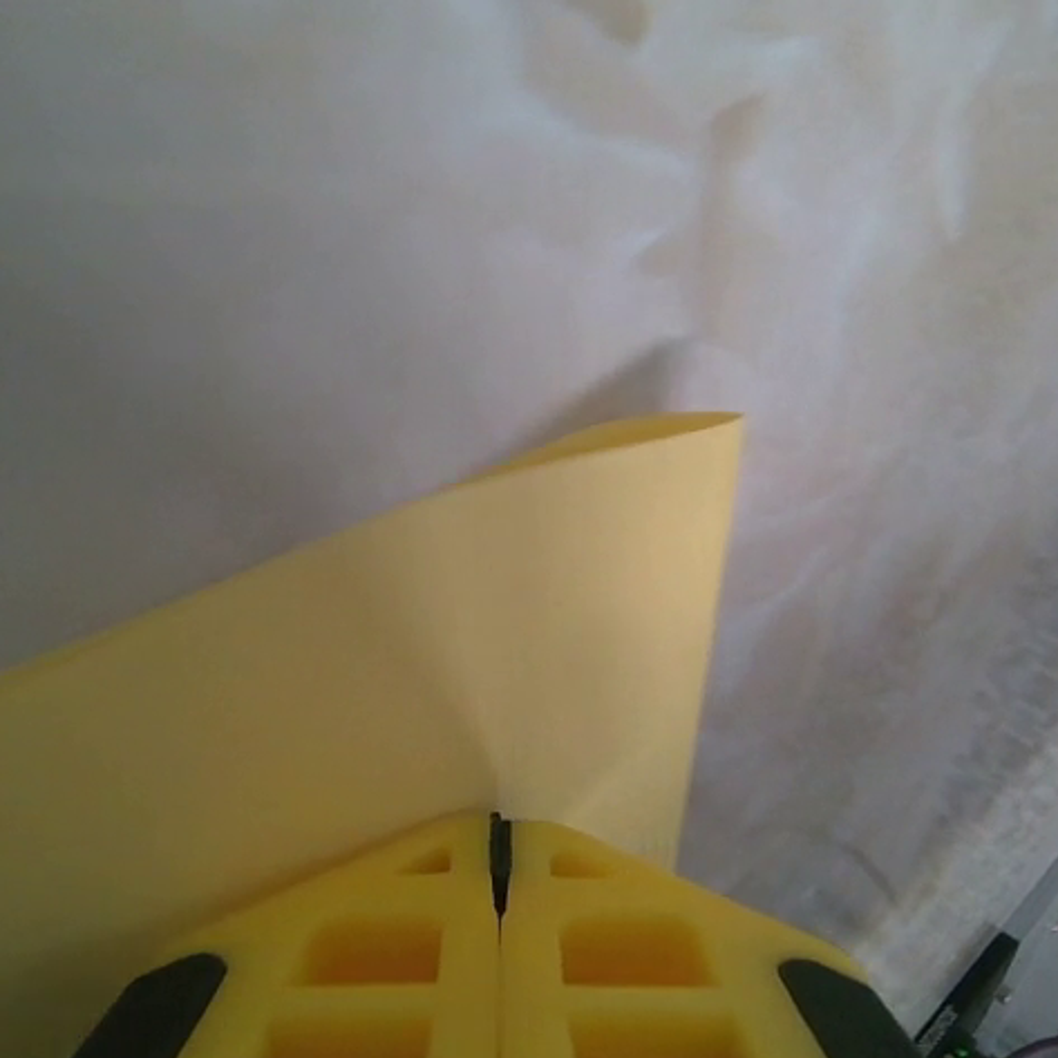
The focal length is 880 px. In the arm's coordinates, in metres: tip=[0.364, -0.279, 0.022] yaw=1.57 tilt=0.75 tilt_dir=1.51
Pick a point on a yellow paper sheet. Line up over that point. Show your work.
Yellow paper sheet: pixel (488, 647)
Going straight down, the gripper lands at: (479, 845)
Offset right in the picture ~ 0.000 m
Offset up in the picture ~ 0.028 m
Picture right, in the arm's axes = (cos(yaw), sin(yaw)) = (cos(1.57), sin(1.57)) = (0.001, 1.000)
Picture up, in the arm's axes = (-sin(yaw), cos(yaw)) = (-1.000, 0.001)
Move = offset right * picture right + offset up * picture up = 0.000 * (0.001, 1.000) + 0.028 * (-1.000, 0.001) = (-0.028, 0.000) m
New position = tip + move = (0.364, -0.279) + (-0.028, 0.000) = (0.336, -0.279) m
Distance to move = sqrt((-0.028)**2 + 0.000**2) = 0.028 m
Lined up before moving (within 0.02 m)? 0.028 >= 0.02, so no
